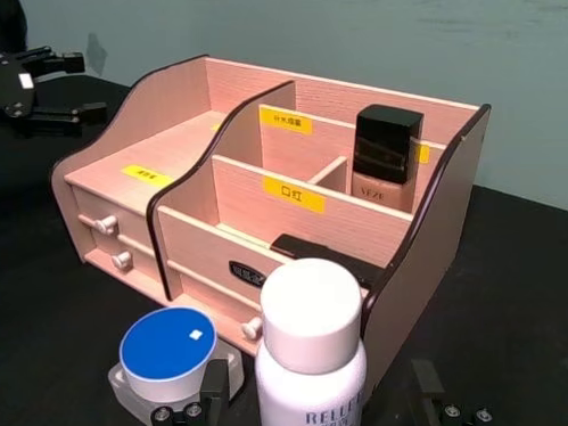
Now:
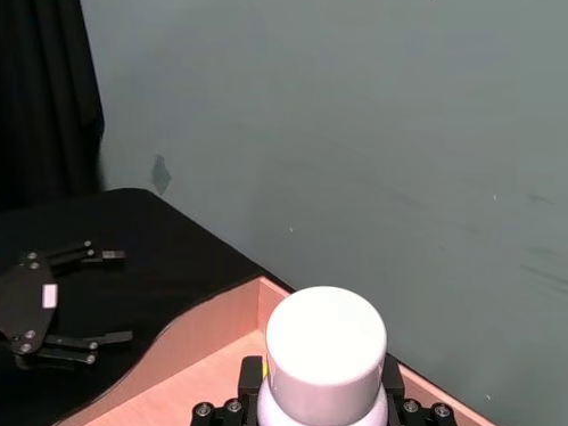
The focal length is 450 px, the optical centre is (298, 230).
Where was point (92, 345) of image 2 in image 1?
[74, 111]
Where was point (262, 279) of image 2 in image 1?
[207, 58]
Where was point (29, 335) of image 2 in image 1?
[17, 105]
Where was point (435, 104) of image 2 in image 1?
out of view
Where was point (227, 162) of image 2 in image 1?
[158, 15]
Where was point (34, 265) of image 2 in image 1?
[5, 62]
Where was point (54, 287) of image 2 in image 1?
[27, 75]
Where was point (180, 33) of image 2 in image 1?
out of view
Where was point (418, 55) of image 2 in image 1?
out of view
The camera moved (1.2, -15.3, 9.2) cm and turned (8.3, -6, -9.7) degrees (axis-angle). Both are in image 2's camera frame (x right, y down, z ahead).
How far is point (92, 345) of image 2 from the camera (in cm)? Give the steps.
In image 1: (74, 111)
Lens distortion: small
Without the rotation = (74, 111) rotated by (-8.3, 6, 9.7) degrees = (152, 153)
Disparity in y = 153 - 345 = -192 px
Pixels from centre = 153 - 230 = -77 px
Depth = (focal length * move down - pixels from centre * move ahead) / disparity = (450 * (-15.3) - (-77) * 9.2) / (-192) = (-6885 - (-708.4)) / (-192) = -6176.6 / (-192) = 32.2 cm
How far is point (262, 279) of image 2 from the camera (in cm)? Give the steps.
In image 1: (207, 58)
Lens distortion: small
Without the rotation = (207, 58) rotated by (-8.3, 6, 9.7) degrees = (281, 123)
Disparity in y = 123 - 279 = -156 px
Pixels from centre = 123 - 230 = -107 px
Depth = (focal length * move down - pixels from centre * move ahead) / disparity = (450 * (-15.3) - (-107) * 9.2) / (-156) = (-6885 - (-984.4)) / (-156) = -5900.6 / (-156) = 37.8 cm
